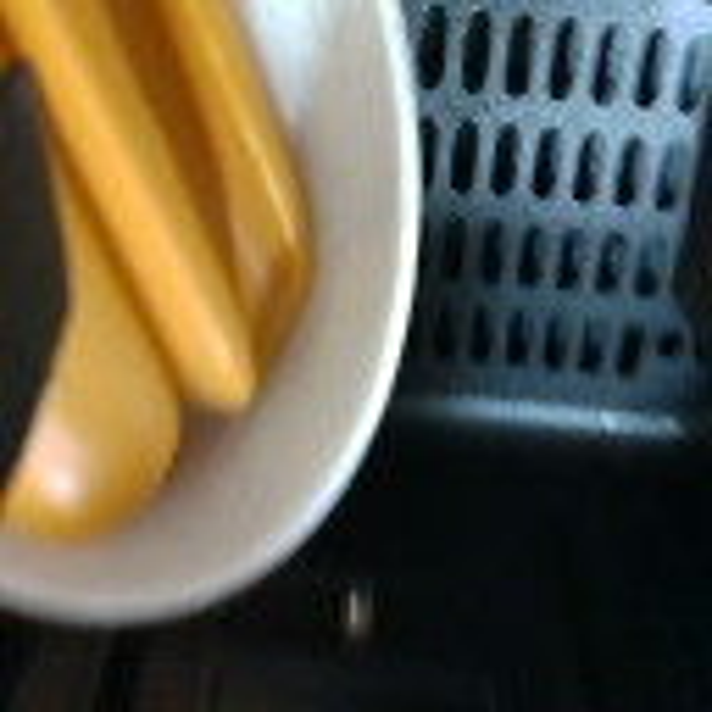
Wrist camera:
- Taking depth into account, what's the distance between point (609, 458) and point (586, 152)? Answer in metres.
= 0.074
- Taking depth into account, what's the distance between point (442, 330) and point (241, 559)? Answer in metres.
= 0.091
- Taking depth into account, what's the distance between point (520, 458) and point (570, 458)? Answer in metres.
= 0.016
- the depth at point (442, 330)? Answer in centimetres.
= 22.5
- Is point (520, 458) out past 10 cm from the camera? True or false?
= true
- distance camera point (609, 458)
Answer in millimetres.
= 225
